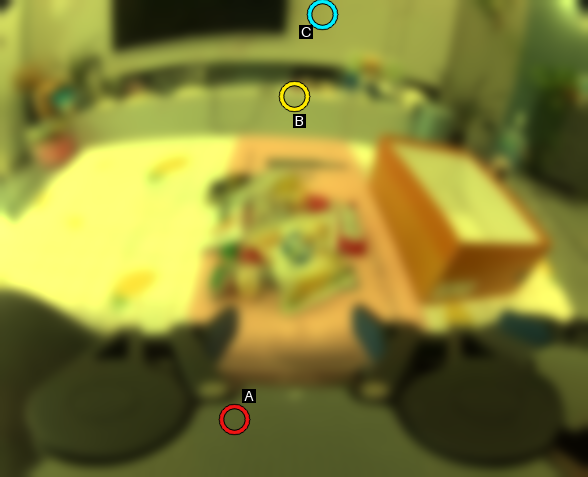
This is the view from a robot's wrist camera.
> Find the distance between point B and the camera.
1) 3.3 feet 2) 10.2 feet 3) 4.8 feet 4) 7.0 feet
3) 4.8 feet
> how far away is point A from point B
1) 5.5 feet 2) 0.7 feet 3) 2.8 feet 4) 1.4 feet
1) 5.5 feet
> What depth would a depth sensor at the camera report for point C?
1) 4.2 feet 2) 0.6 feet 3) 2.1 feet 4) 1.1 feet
1) 4.2 feet
